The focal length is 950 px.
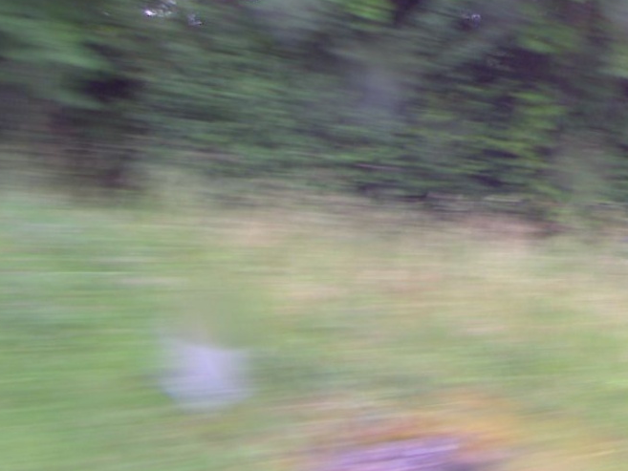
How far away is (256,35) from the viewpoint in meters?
10.8

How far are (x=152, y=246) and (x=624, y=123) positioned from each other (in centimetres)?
766

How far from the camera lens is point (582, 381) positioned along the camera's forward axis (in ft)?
19.8

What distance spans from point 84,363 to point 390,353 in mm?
1830

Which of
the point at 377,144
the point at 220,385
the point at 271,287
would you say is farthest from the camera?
the point at 377,144

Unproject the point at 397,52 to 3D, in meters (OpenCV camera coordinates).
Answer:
(0.92, -1.93, 10.39)

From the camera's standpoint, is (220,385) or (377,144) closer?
(220,385)

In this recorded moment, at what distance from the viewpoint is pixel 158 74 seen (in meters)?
10.1

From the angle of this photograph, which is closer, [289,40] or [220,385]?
[220,385]

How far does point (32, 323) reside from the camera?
5.19 meters

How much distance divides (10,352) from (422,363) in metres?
2.32

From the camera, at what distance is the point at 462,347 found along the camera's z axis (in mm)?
5997

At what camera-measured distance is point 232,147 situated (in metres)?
10.1

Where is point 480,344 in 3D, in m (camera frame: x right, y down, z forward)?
(1.11, 0.70, 6.28)

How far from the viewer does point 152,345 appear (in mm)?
5276

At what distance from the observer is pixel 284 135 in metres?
10.3

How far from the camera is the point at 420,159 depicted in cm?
1076

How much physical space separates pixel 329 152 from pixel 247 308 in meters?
4.66

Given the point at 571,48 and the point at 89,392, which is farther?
the point at 571,48

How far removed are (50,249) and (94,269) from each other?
39 centimetres

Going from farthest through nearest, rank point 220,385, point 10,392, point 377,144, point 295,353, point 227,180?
1. point 377,144
2. point 227,180
3. point 295,353
4. point 220,385
5. point 10,392

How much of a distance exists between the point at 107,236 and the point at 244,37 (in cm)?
537

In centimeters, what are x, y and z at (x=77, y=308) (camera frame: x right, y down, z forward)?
(-121, 37, 531)
